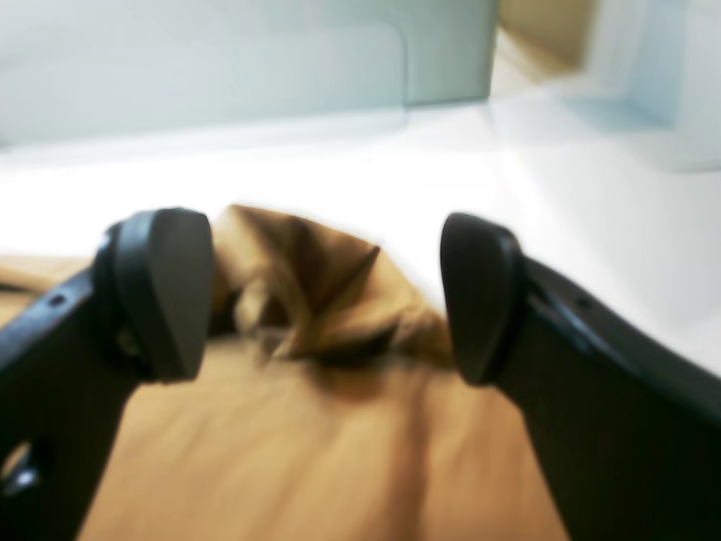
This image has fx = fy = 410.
- Does the point at (175, 150) lie beyond 0.8 meters of the camera? Write 1 for yes and 0 for no.
= 0
- Is it the case that the point at (497, 442) is closer to the camera than the point at (104, 182)? Write 1 for yes and 0 for no.
= 1
- How far do you reckon the point at (495, 190) is from the point at (175, 150), in meters?
= 0.352
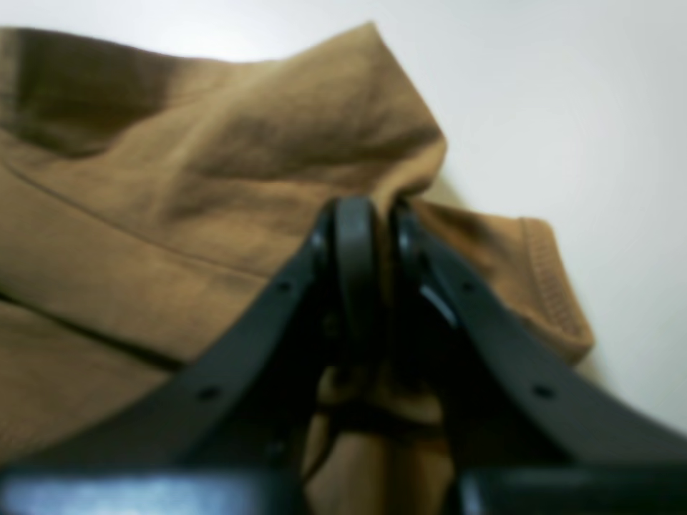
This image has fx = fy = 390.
- Does the point at (254, 195) lie beyond 0.3 meters of the camera? Write 1 for yes and 0 for no.
= 0
- Is it the case that the point at (70, 159) is closer to the camera than the point at (229, 373)? Write 1 for yes and 0 for no.
= 0
- How far do you reckon the point at (660, 340) is from the point at (70, 159), in meters?
= 0.217
